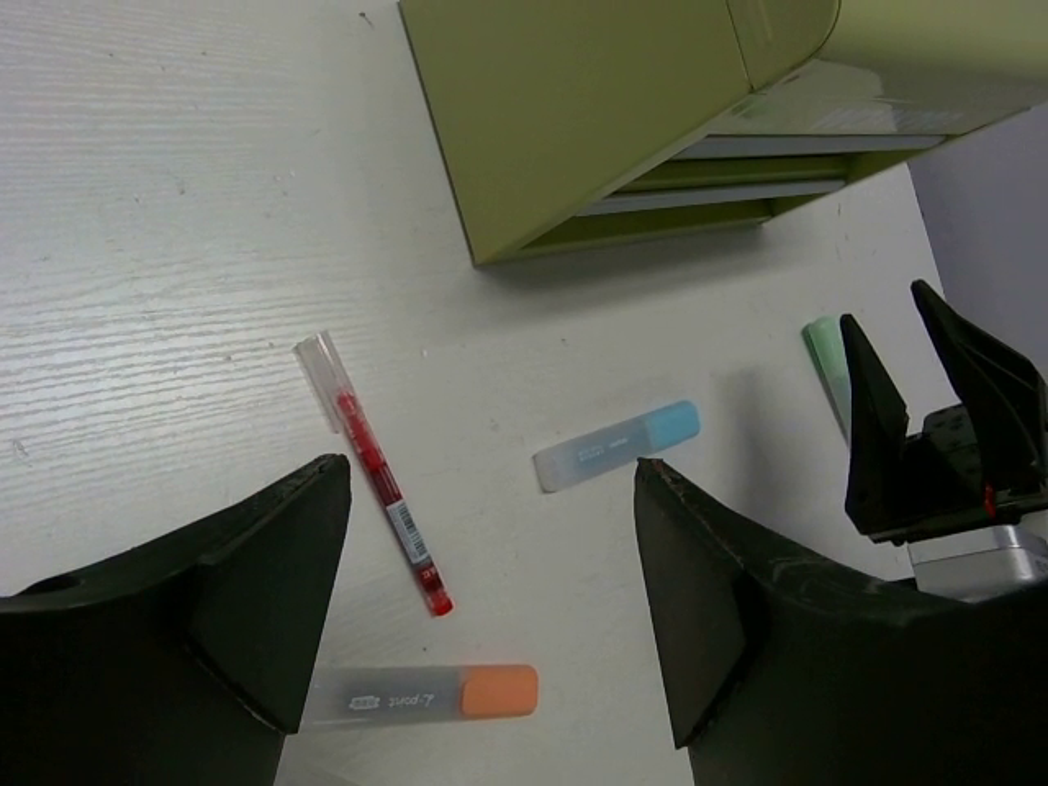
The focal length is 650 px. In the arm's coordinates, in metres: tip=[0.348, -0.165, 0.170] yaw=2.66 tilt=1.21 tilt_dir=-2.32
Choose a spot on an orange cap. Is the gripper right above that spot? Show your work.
Orange cap: at (496, 691)
Where the gripper would land: (294, 508)
Gap right in the picture ≈ 0.097 m
Gap up in the picture ≈ -0.080 m
Picture right, in the arm's axes = (cos(yaw), sin(yaw)) = (cos(2.66), sin(2.66)) = (-0.886, 0.463)
Picture up, in the arm's axes = (-sin(yaw), cos(yaw)) = (-0.463, -0.886)
Move = gap right * picture right + gap up * picture up = 0.097 * (-0.886, 0.463) + (-0.080) * (-0.463, -0.886) = (-0.049, 0.116) m
Goal = tip + move = (0.348, -0.165) + (-0.049, 0.116) = (0.299, -0.049) m
Length of the move = sqrt((-0.049)^2 + 0.116^2) = 0.126 m
Lined up (within 0.02 m)? 0.126 >= 0.02, so no
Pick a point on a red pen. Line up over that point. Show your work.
Red pen: at (318, 356)
Where the gripper would land: (294, 508)
Gap right in the picture ≈ 0.003 m
Gap up in the picture ≈ 0.068 m
Picture right, in the arm's axes = (cos(yaw), sin(yaw)) = (cos(2.66), sin(2.66)) = (-0.886, 0.463)
Picture up, in the arm's axes = (-sin(yaw), cos(yaw)) = (-0.463, -0.886)
Move = gap right * picture right + gap up * picture up = 0.003 * (-0.886, 0.463) + 0.068 * (-0.463, -0.886) = (-0.034, -0.059) m
Goal = tip + move = (0.348, -0.165) + (-0.034, -0.059) = (0.314, -0.224) m
Length of the move = sqrt((-0.034)^2 + (-0.059)^2) = 0.068 m
Already lined up (within 0.02 m)? 0.068 >= 0.02, so no
